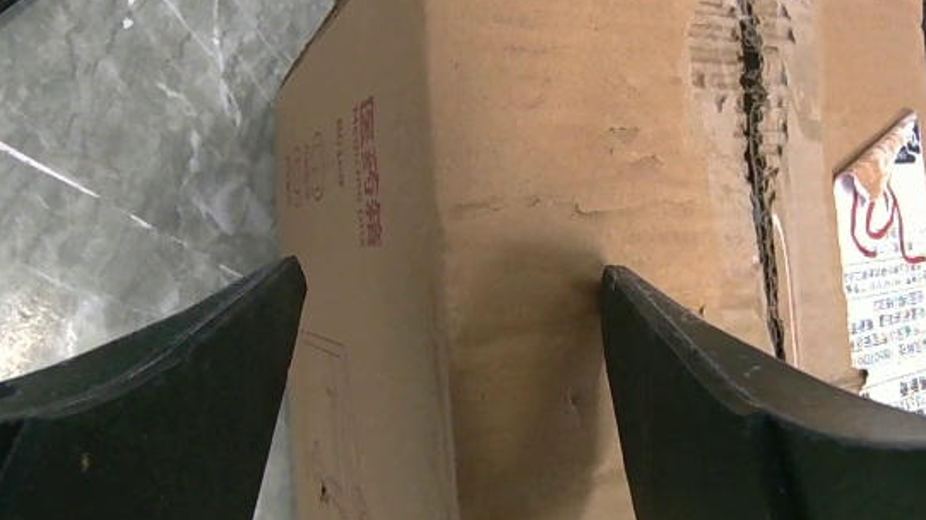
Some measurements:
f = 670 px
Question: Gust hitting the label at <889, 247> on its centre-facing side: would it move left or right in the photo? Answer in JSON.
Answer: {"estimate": "right"}

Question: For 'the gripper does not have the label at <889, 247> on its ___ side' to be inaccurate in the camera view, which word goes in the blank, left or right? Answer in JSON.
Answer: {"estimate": "right"}

